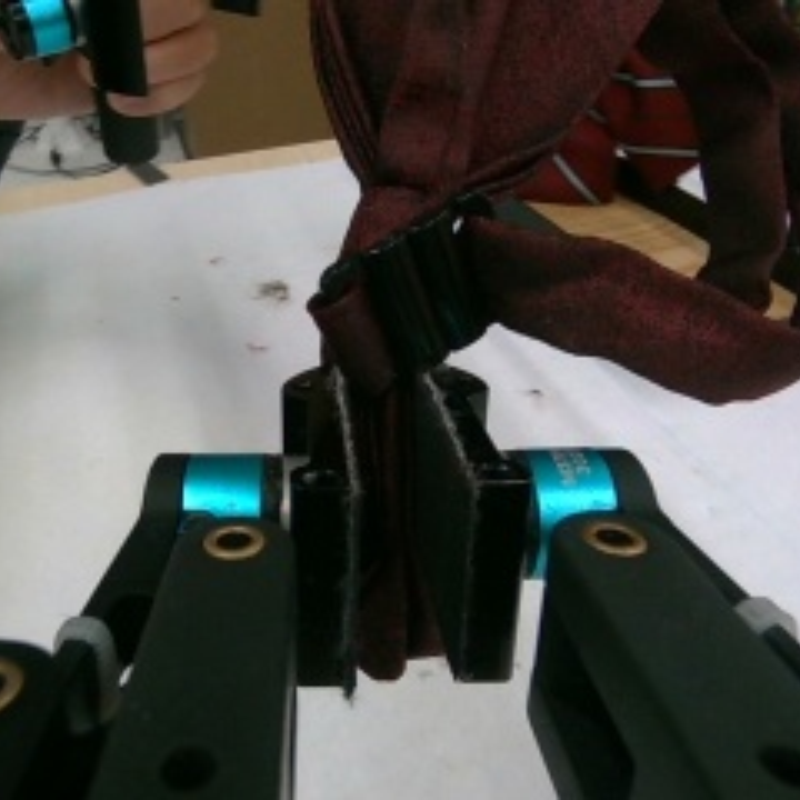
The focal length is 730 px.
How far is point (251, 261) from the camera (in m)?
0.440
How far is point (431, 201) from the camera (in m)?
0.094
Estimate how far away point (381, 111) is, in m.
0.102
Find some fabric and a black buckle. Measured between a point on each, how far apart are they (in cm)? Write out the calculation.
Fabric: pixel (461, 81), depth ≈ 9.3 cm
Black buckle: pixel (415, 275), depth ≈ 9.1 cm
Difference in the image plane ≈ 2.6 cm
Depth difference = 9.3 - 9.1 = 0.2 cm
Straight-line distance = √(difference in the image plane² + depth difference²) = √(2.6² + 0.2²) = 2.6 cm
